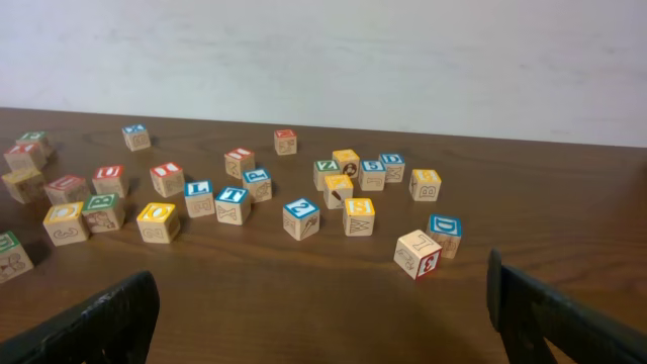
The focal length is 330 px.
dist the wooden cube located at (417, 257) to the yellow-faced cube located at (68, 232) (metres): 0.345
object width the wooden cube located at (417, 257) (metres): 0.043
